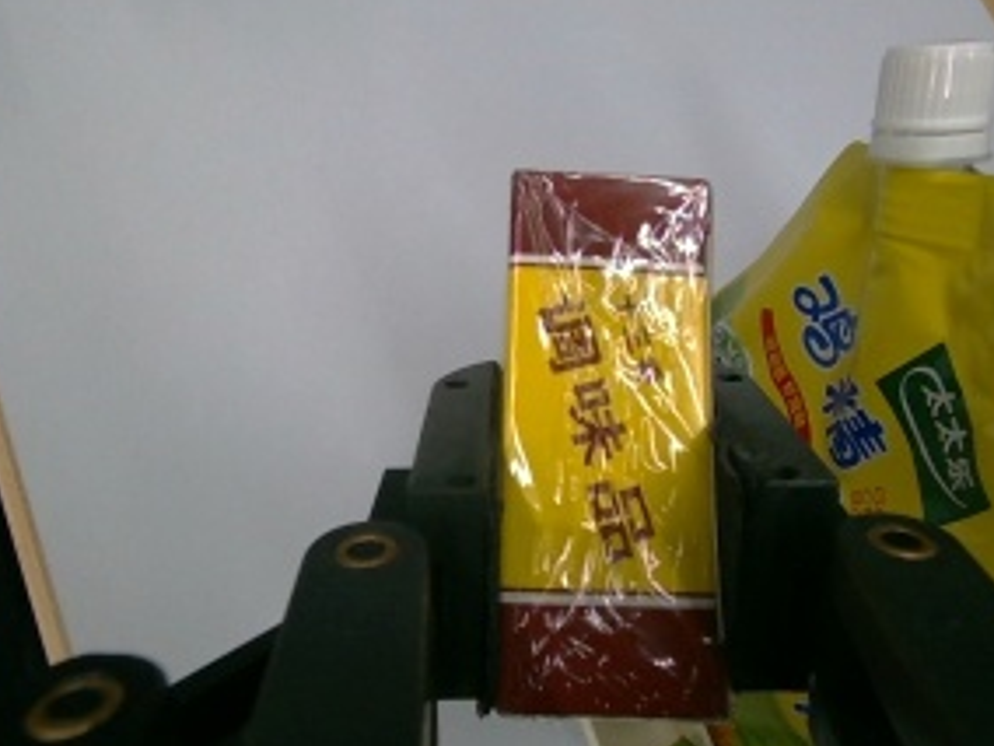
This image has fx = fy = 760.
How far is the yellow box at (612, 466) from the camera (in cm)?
9.1
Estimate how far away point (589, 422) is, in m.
0.090
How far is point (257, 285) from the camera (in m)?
0.315
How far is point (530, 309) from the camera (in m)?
0.094
